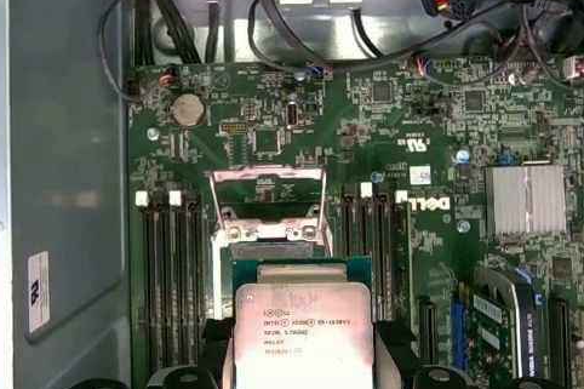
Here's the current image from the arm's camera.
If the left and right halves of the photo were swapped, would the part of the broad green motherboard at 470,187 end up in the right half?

no

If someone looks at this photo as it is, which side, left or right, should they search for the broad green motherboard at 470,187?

right

